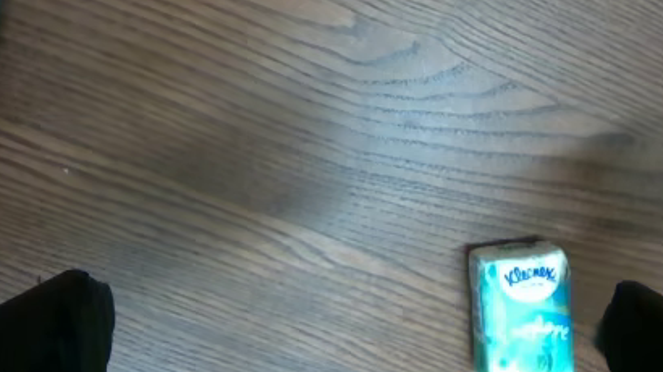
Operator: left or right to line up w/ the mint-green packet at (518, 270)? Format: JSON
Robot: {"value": "right"}
